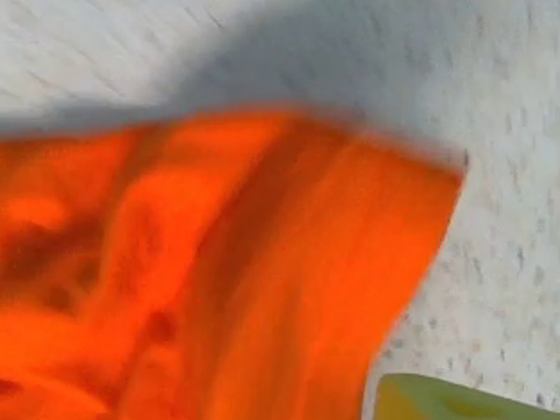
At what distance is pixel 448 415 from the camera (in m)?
0.082

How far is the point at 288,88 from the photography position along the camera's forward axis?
0.260m

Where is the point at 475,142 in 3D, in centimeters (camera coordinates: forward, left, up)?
(25.4, -6.7, 2.4)

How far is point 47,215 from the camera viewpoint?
0.266m

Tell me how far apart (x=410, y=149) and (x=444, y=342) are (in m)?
0.068

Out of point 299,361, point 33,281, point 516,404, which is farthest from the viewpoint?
point 33,281

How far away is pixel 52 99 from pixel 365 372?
15.5 cm

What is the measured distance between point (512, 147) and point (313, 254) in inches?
3.11

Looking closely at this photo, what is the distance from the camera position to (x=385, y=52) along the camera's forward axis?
25.6cm

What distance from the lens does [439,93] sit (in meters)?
0.255

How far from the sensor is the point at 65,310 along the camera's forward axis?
259 millimetres

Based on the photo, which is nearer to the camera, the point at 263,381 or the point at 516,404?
the point at 516,404

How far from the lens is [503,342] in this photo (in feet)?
0.839

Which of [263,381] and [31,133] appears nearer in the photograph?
[263,381]

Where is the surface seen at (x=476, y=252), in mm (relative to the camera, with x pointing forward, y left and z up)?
(255, -66, -14)

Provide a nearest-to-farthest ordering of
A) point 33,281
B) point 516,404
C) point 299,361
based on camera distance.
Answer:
point 516,404 → point 299,361 → point 33,281

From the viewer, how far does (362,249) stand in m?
0.239

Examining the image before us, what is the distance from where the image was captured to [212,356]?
247 mm

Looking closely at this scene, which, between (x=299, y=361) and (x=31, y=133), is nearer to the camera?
(x=299, y=361)

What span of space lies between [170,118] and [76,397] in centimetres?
11.3

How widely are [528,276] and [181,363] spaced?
12.4 centimetres

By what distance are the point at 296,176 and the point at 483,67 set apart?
0.076 metres

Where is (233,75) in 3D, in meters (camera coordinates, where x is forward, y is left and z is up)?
(0.261, 0.018, 0.051)
